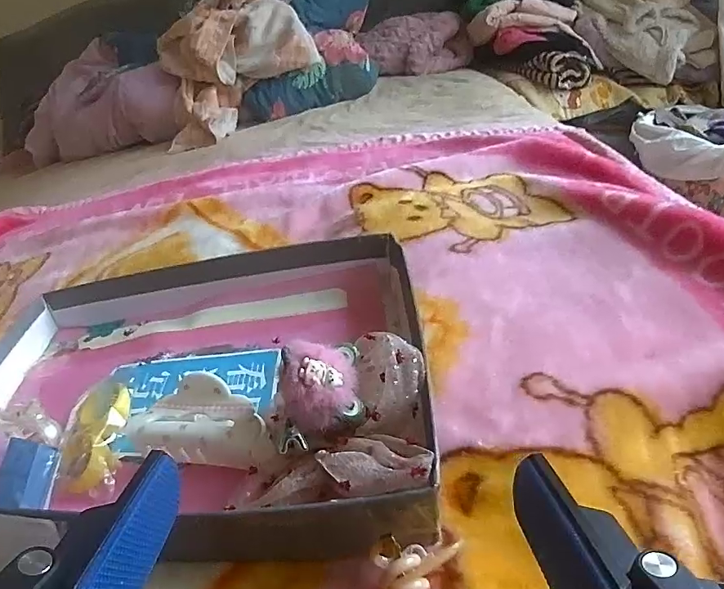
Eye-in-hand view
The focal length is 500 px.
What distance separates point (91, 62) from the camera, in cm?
161.6
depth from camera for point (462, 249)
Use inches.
15.6
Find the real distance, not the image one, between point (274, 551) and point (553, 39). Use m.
1.562
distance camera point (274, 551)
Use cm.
17.9
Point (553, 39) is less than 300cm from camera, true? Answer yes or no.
Yes
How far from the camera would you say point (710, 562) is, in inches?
5.8
